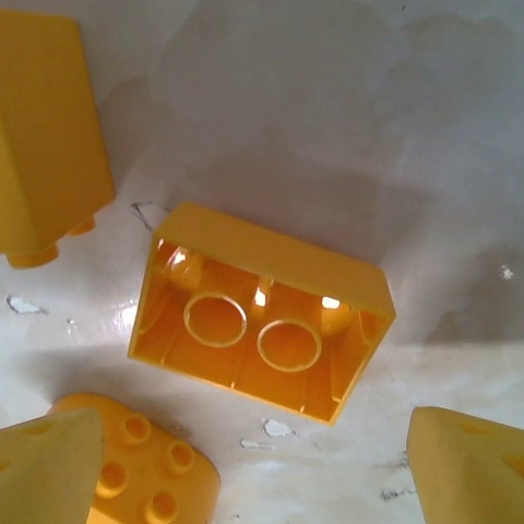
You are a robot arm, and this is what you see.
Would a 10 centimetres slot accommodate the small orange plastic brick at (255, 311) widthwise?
Yep
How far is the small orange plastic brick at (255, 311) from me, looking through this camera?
Its depth is about 9 centimetres.
